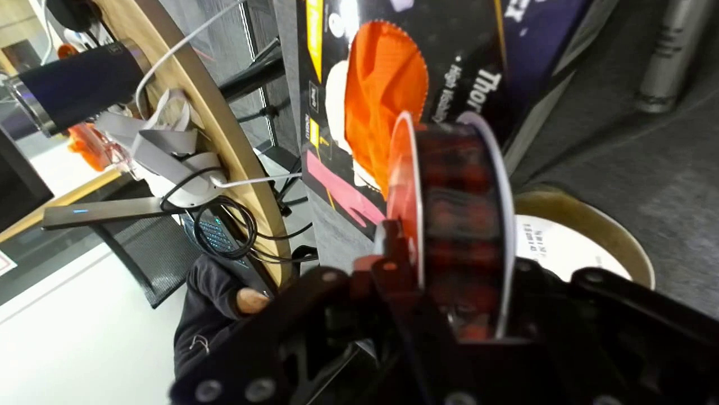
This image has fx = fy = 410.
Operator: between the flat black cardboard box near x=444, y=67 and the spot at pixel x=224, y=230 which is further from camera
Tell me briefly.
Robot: My answer is the spot at pixel x=224, y=230.
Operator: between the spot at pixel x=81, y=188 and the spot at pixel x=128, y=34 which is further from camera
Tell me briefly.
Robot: My answer is the spot at pixel x=81, y=188.
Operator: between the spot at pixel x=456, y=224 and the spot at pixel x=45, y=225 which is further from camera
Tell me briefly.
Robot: My answer is the spot at pixel x=45, y=225.
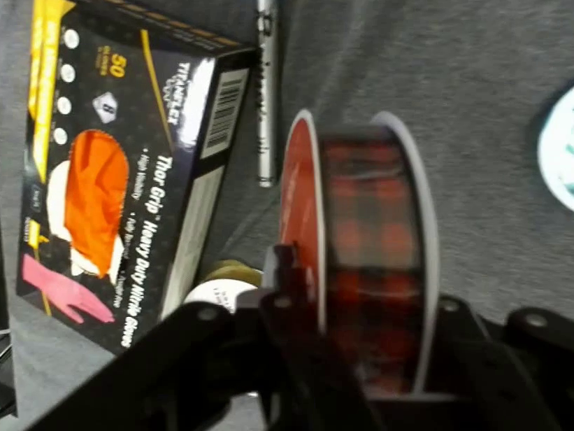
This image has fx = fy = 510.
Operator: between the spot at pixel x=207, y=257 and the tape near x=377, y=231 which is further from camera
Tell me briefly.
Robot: My answer is the spot at pixel x=207, y=257.
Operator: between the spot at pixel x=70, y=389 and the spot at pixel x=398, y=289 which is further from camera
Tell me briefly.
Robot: My answer is the spot at pixel x=70, y=389.
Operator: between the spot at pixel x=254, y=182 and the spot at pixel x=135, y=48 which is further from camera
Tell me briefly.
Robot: My answer is the spot at pixel x=254, y=182.
